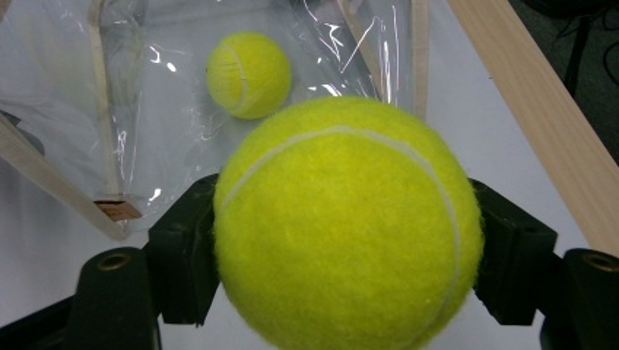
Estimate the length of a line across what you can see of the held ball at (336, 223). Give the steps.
Physical span ≈ 6.1 cm
Opposite edges: (215, 223), (479, 223)
Apparent span = 479 − 215 = 264 px
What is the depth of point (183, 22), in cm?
30.9
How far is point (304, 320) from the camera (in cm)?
6.5
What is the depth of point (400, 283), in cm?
6.2
